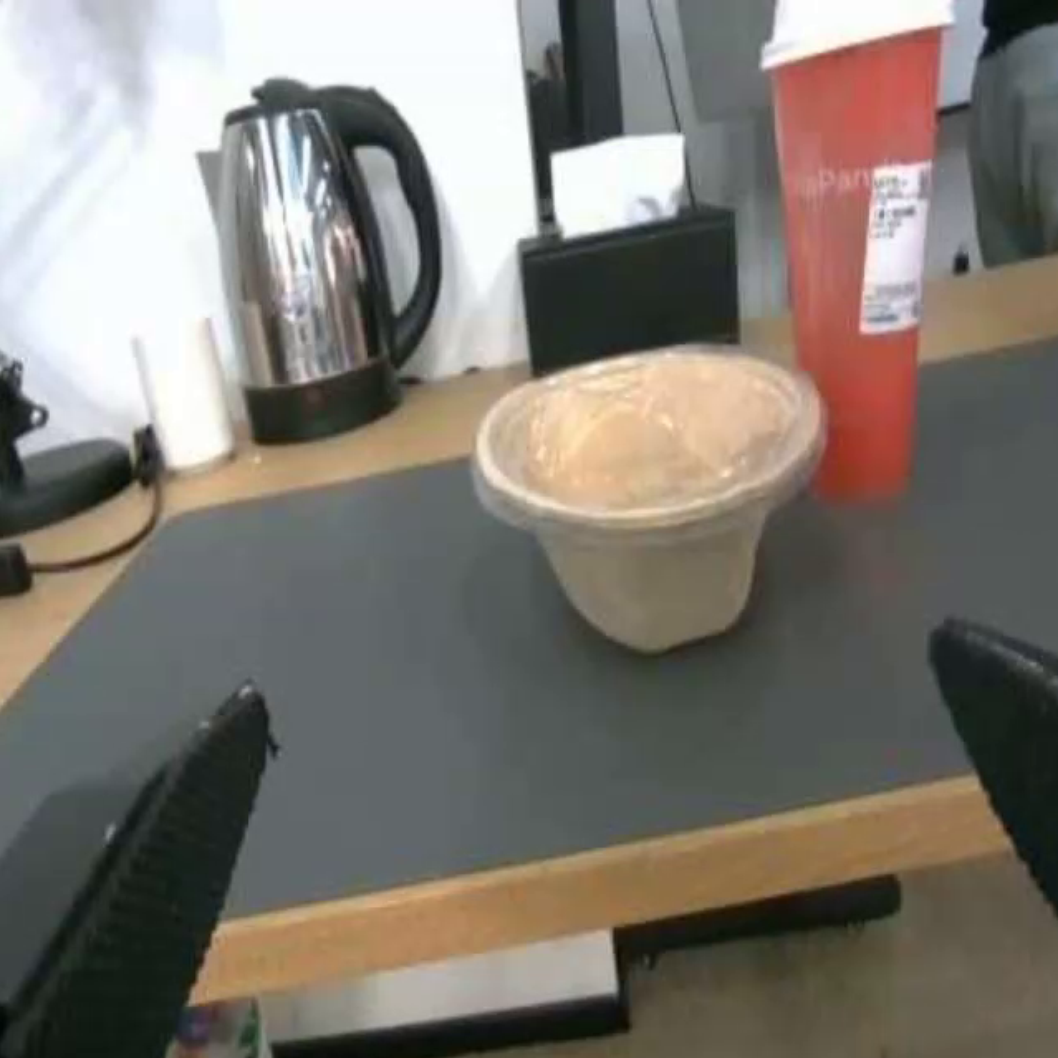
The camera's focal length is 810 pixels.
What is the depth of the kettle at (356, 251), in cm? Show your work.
Physical size ~ 20.1 cm
Endpoints: (222, 268), (439, 242)
Size in pixels = sqrt((439 - 222)**2 + (268 - 242)**2) = 219 px
Distance from the camera = focal length * physical size / size in pixels = 810 * 20.1 / 219 = 74.3 cm
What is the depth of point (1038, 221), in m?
1.171
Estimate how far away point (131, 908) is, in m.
0.083
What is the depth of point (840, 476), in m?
0.444
